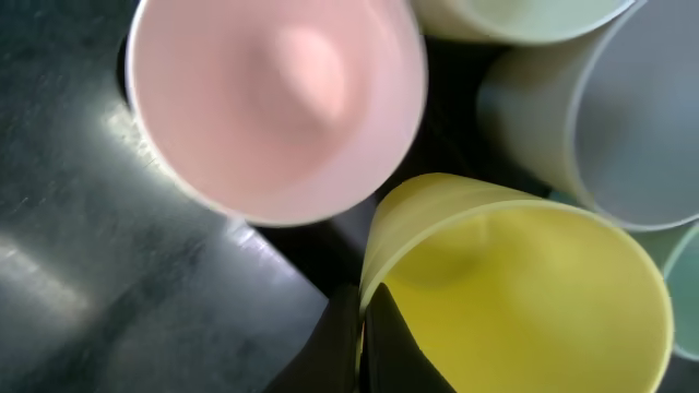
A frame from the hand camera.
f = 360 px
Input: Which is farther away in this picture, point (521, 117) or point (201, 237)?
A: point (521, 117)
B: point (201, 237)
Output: B
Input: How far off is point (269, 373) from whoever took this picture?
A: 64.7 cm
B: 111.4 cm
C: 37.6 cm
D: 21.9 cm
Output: D
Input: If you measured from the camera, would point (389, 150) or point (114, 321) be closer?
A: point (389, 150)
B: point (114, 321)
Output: A
